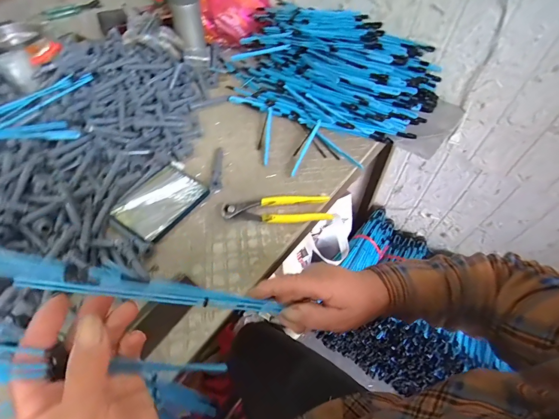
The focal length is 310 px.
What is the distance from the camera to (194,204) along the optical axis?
0.49m

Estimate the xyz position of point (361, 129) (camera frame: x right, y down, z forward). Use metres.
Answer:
(0.152, -0.147, 0.568)

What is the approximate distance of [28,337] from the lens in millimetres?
196

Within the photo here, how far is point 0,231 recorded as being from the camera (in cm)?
39.7

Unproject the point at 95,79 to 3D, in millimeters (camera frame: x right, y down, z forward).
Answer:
(-352, -250, 591)

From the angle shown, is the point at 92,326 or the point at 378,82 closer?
the point at 92,326

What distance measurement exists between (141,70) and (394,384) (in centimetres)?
110.4

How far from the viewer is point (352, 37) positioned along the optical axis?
58.6 cm

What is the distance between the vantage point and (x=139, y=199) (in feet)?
1.60

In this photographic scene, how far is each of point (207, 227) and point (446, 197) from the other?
0.65 meters

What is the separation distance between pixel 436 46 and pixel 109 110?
0.65 m

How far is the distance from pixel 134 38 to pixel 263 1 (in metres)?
0.33

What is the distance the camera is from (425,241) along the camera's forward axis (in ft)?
3.07

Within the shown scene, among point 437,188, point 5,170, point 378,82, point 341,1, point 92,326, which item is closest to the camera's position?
point 92,326

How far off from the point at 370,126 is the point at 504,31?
0.899ft

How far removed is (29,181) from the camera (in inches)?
17.38

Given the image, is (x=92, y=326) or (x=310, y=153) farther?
(x=310, y=153)

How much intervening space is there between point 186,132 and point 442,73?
53.7 cm

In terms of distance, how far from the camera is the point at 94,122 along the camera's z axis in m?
0.54

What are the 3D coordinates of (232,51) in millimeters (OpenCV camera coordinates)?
(-125, -420, 820)

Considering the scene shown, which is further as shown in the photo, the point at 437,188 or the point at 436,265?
the point at 437,188

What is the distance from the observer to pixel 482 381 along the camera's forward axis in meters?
0.25

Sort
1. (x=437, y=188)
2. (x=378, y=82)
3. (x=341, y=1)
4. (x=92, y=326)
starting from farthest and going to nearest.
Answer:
(x=437, y=188)
(x=341, y=1)
(x=378, y=82)
(x=92, y=326)
